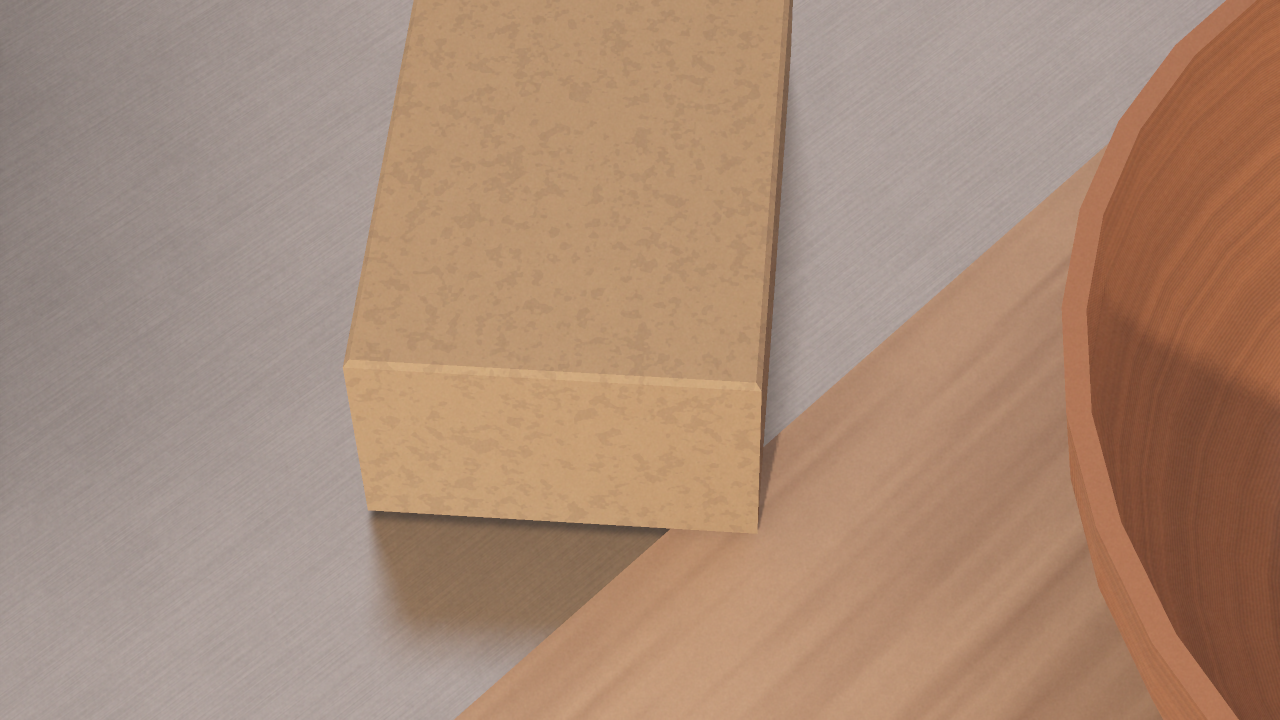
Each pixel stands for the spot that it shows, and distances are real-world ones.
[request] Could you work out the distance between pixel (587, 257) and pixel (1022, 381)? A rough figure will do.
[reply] 7 cm.
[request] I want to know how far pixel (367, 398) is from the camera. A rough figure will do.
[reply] 36 cm.
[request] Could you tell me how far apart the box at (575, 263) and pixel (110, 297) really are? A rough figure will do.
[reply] 9 cm.
